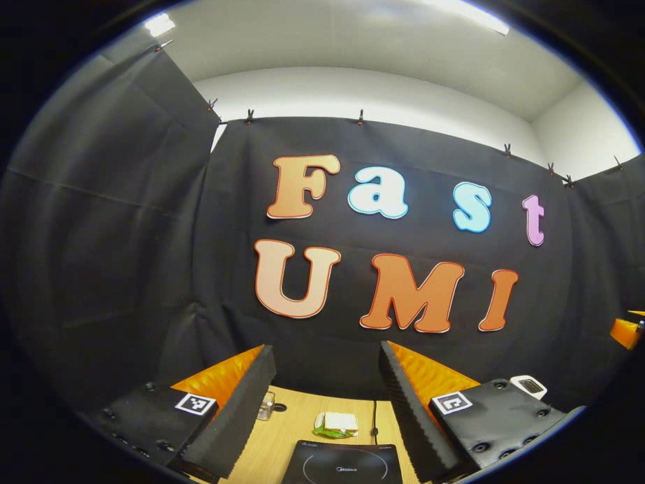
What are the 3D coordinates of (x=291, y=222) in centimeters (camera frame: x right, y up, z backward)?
(-11.9, 8.6, -83.5)

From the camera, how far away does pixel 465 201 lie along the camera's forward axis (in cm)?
73.8

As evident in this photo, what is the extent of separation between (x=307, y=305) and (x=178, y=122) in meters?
0.957

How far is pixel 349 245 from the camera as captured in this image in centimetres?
78.4

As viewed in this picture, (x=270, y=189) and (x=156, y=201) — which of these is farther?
(x=270, y=189)

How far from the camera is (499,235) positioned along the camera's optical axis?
2.288 feet

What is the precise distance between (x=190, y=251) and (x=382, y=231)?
2.551ft

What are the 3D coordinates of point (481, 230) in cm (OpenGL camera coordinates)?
(62.1, 5.5, -71.3)

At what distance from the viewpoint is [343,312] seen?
753mm

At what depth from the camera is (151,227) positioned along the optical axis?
593 mm

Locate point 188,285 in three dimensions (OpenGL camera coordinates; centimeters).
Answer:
(-56.5, -20.2, -80.4)

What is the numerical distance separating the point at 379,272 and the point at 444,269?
0.241m

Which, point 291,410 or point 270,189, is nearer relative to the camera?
point 291,410

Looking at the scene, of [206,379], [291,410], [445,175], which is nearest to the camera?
[206,379]

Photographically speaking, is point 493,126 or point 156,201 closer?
point 156,201

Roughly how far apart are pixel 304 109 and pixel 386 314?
3.647 ft

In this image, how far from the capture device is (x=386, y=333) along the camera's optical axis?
28.31 inches

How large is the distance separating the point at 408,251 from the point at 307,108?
35.86 inches

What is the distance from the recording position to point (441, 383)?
0.251 feet

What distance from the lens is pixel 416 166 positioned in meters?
0.797

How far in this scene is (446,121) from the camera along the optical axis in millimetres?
878

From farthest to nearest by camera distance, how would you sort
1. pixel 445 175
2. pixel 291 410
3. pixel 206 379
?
pixel 445 175
pixel 291 410
pixel 206 379

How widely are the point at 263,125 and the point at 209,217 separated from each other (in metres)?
0.550
